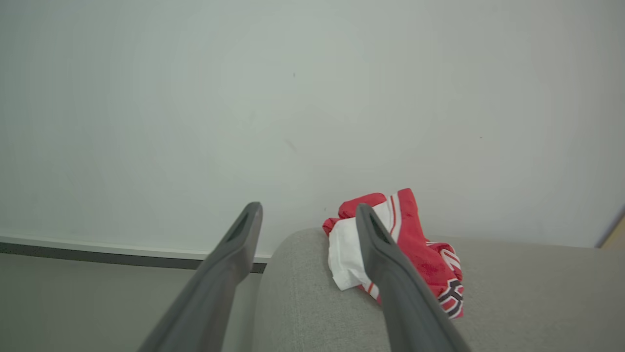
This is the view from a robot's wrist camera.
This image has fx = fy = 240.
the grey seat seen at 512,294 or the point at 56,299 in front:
The grey seat seen at 512,294
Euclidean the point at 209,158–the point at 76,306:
19.0 inches
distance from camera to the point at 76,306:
21.6 inches
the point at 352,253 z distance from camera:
12.7 inches
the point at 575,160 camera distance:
29.4 inches
